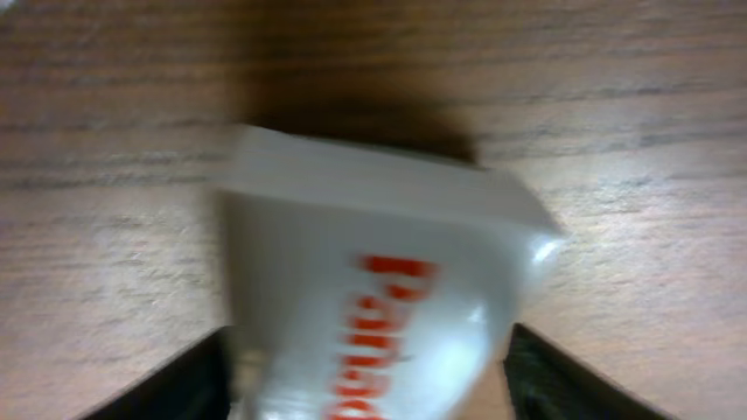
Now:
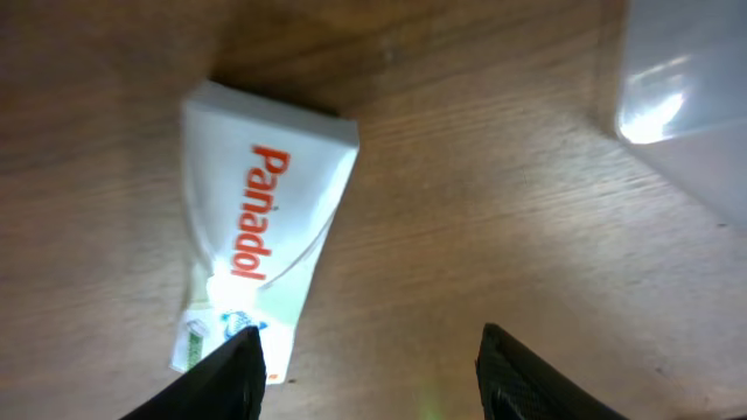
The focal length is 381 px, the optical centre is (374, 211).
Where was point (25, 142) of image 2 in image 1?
[115, 142]
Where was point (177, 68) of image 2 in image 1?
[444, 70]
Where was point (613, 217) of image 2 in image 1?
out of view
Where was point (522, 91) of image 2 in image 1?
out of view
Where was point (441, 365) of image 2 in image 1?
out of view
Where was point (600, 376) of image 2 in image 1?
out of view
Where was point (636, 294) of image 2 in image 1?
out of view
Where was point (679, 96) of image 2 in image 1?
out of view
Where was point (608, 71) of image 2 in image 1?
out of view
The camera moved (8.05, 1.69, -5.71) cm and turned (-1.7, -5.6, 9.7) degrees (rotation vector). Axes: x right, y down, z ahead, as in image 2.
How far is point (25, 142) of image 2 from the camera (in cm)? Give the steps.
Match in image 1: (115, 142)
Lens distortion: small
Without the rotation = (115, 142) rotated by (1.7, 5.6, -9.7) degrees = (157, 174)
Parallax in x = 157 - 25 = 132 px
Pixels from centre = 157 - 374 = -217 px
Depth = (focal length * move right - pixels from centre * move ahead) / parallax = (381 * 8.05 - (-217) * (-5.71)) / 132 = (3067.05 - 1239.07) / 132 = 1827.98 / 132 = 13.8 cm
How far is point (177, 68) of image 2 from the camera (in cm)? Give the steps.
Match in image 1: (444, 70)
Lens distortion: small
Without the rotation = (444, 70) rotated by (1.7, 5.6, -9.7) degrees = (457, 41)
Parallax in x = 457 - 177 = 280 px
Pixels from centre = 457 - 374 = 83 px
Depth = (focal length * move right - pixels from centre * move ahead) / parallax = (381 * 8.05 - 83 * (-5.71)) / 280 = (3067.05 - (-473.93)) / 280 = 3540.98 / 280 = 12.6 cm
